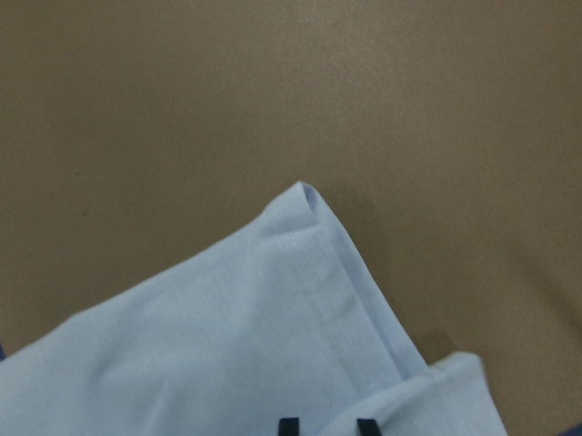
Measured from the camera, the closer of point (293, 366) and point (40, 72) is point (293, 366).
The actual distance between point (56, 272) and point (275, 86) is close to 6 inches.
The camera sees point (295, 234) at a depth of 7 inches.
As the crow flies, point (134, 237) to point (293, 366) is 4 inches.
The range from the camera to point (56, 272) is 8 inches.
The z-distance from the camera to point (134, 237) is 8 inches.
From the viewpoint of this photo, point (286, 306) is 7 inches away.
